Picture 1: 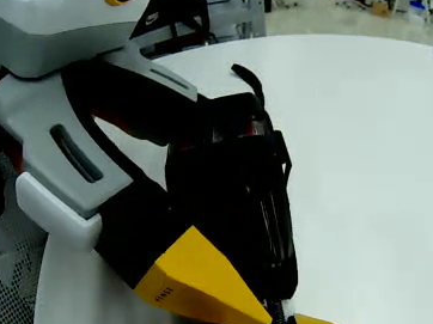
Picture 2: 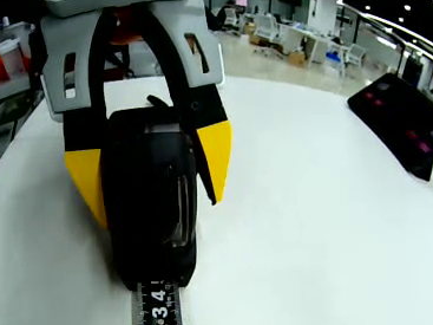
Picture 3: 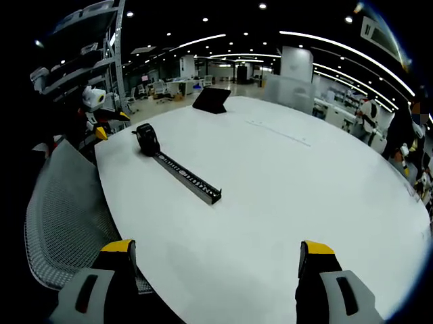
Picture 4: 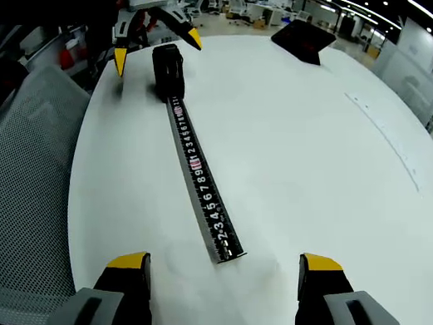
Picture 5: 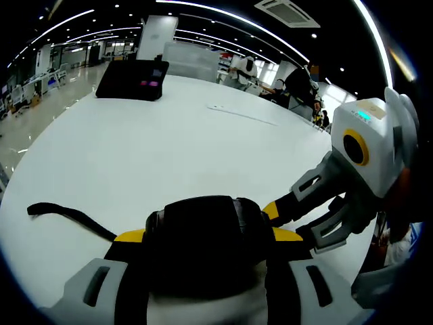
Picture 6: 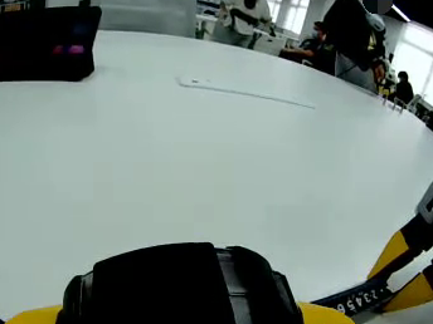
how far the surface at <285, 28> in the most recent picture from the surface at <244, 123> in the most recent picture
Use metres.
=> 6.451
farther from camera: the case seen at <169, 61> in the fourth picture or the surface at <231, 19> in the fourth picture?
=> surface at <231, 19> in the fourth picture
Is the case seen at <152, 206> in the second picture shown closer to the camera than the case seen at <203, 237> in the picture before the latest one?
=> No.
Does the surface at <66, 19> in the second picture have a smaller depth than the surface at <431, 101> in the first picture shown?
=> Yes.
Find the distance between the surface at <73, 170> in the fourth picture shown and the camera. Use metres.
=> 0.188
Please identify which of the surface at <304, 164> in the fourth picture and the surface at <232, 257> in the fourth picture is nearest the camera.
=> surface at <232, 257> in the fourth picture
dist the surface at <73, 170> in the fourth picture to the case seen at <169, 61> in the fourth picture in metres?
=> 0.215
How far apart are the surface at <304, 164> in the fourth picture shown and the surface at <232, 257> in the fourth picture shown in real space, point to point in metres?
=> 0.144
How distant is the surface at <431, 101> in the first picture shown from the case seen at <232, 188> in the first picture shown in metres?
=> 0.282
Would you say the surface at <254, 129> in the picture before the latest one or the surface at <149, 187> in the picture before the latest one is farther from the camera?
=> surface at <254, 129> in the picture before the latest one
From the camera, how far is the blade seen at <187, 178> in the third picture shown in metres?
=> 0.288
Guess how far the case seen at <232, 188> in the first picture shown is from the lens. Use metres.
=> 0.104
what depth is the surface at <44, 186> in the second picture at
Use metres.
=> 0.192
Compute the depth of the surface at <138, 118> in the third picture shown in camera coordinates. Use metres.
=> 2.602
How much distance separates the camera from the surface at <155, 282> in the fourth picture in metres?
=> 0.126
